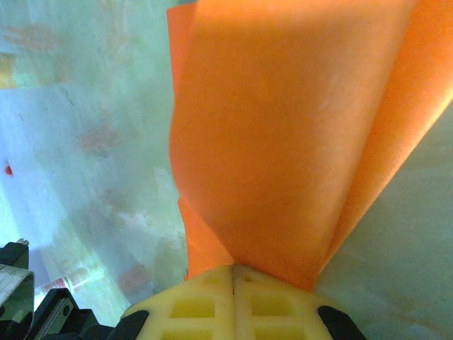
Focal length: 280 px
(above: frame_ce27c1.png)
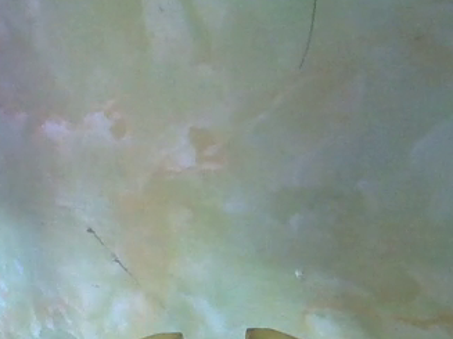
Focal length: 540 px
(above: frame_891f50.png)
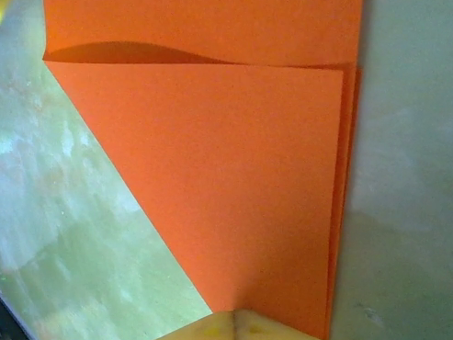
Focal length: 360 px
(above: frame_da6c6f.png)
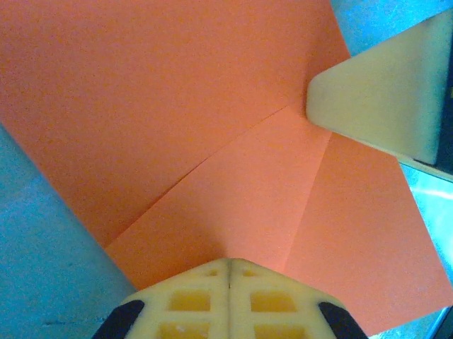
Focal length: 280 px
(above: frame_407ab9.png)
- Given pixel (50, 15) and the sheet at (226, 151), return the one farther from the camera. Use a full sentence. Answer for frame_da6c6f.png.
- In terms of distance to the camera, between pixel (50, 15) and the sheet at (226, 151) the larger belongs to pixel (50, 15).
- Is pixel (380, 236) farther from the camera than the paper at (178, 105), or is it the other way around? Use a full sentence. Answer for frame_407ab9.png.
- Between pixel (380, 236) and the paper at (178, 105), the object deeper in the scene is pixel (380, 236).
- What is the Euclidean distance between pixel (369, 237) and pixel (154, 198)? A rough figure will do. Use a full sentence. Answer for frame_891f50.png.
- The distance from pixel (369, 237) to pixel (154, 198) is 6 centimeters.
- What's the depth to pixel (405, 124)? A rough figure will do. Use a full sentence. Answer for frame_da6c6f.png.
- Pixel (405, 124) appears at a camera distance of 5 centimeters.
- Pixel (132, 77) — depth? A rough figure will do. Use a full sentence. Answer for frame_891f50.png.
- From where the picture was taken, pixel (132, 77) is about 12 centimeters away.
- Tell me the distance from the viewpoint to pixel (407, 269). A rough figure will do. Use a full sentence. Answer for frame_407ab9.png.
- The camera sees pixel (407, 269) at a depth of 11 centimeters.
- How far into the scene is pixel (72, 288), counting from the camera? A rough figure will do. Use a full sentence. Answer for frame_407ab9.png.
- The distance from the camera to pixel (72, 288) is 7 centimeters.
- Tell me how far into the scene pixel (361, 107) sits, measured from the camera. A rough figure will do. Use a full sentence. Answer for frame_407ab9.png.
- As far as I can tell, pixel (361, 107) is 8 centimeters from the camera.
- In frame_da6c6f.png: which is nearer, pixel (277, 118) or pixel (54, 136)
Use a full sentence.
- Weighing pixel (277, 118) against pixel (54, 136) for camera distance, the nearer is pixel (277, 118).
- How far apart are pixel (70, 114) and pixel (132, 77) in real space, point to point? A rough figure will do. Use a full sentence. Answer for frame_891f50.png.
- A string stretched from pixel (70, 114) to pixel (132, 77) would measure 3 centimeters.
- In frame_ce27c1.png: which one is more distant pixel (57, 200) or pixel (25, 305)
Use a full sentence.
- From the camera's viewpoint, the farther of pixel (57, 200) and pixel (25, 305) is pixel (57, 200).
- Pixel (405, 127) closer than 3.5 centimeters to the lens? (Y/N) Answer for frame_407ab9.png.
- N
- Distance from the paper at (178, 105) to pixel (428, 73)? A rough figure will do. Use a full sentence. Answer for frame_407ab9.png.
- The estimated distance from the paper at (178, 105) to pixel (428, 73) is 6 centimeters.
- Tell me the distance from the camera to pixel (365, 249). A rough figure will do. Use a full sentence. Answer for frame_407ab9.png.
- The distance between the camera and pixel (365, 249) comes out to 11 centimeters.
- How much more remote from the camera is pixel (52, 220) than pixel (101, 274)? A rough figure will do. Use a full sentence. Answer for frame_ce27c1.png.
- The distance from the camera to pixel (52, 220) exceeds that to pixel (101, 274) by 11 centimeters.
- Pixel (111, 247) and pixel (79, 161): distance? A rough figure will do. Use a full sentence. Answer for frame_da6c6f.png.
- The estimated distance from pixel (79, 161) to pixel (111, 247) is 3 centimeters.
